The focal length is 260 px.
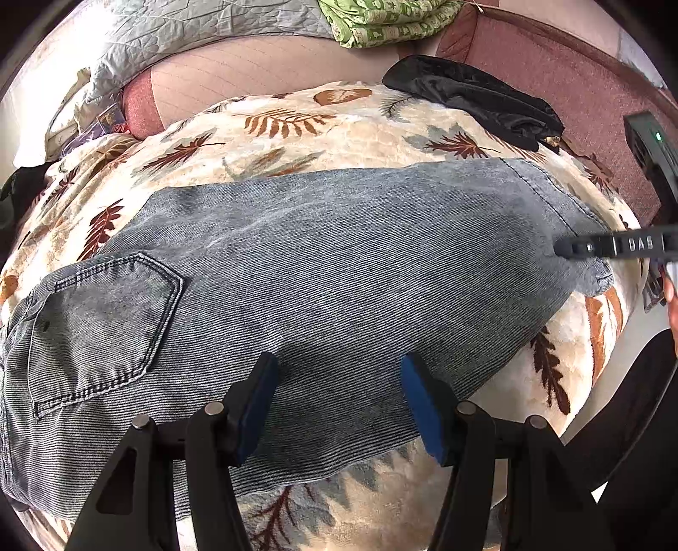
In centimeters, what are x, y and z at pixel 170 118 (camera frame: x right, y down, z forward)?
(-37.7, -38.9, 39.4)

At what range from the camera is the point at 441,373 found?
11.9 cm

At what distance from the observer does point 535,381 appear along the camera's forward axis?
0.401 feet

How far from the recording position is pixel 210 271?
14.4cm

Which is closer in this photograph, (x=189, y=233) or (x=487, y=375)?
(x=487, y=375)

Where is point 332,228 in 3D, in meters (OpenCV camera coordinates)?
(-0.003, -0.041, 0.163)

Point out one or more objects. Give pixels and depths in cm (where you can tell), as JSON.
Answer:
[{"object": "green folded quilt", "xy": [381, 18]}, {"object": "black garment", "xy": [474, 99], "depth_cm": 34.1}, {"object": "leaf-patterned blanket", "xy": [296, 126], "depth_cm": 29.2}, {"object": "pants", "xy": [321, 271], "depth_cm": 14.7}]

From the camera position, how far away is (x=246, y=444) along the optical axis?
6.7 cm

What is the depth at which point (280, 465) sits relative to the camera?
0.294 ft

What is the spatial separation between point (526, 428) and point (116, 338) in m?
0.194

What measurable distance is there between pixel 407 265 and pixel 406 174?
0.298ft

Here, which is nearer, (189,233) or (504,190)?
(189,233)

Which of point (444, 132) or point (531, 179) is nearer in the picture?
point (531, 179)

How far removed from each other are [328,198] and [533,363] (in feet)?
0.594

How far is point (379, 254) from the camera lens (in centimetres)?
15.4

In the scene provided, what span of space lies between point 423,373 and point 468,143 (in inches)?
13.69

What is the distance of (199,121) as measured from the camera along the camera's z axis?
35.1cm

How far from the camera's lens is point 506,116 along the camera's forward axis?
1.065ft
